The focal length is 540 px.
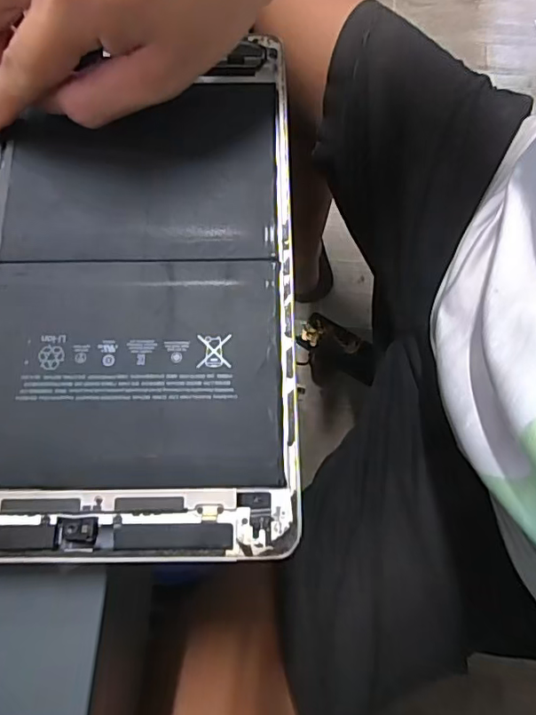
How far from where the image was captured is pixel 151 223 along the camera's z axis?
0.23m

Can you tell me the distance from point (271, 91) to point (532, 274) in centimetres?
21.4

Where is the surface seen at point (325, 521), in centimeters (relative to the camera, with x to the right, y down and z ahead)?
(4.5, 12.6, 44.8)

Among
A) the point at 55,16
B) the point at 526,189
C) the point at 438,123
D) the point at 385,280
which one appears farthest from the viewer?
the point at 385,280

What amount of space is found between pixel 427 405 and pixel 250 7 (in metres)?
0.36

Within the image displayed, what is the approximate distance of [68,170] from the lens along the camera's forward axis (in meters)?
0.24

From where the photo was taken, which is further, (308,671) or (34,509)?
(308,671)

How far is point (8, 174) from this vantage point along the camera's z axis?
0.24m

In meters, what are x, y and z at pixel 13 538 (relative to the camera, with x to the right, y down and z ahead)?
(-0.094, 0.064, 0.203)

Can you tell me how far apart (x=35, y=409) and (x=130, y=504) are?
0.05 m

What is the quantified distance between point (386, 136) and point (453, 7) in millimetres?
894

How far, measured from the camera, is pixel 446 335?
0.41 metres

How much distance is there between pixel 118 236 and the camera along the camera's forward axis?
23.2cm

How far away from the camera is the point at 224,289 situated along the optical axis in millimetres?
229

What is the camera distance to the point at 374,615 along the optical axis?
1.343ft

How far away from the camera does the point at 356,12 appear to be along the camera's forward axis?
51.3cm

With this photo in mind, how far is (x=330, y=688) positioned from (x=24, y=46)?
0.42m

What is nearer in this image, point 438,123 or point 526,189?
point 526,189

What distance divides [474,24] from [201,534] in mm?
1298

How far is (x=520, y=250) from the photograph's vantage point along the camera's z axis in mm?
370

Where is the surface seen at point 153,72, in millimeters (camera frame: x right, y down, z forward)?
(-46, -116, 202)

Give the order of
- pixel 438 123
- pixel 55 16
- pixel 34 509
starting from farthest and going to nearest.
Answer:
pixel 438 123 > pixel 34 509 > pixel 55 16

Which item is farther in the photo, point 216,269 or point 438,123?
point 438,123
